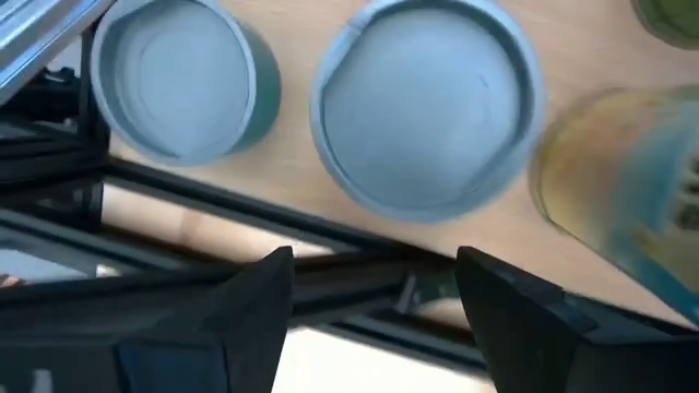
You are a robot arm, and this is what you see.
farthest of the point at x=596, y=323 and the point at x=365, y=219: The point at x=365, y=219
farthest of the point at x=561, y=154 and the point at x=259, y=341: The point at x=561, y=154
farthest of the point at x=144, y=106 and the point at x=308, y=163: The point at x=308, y=163
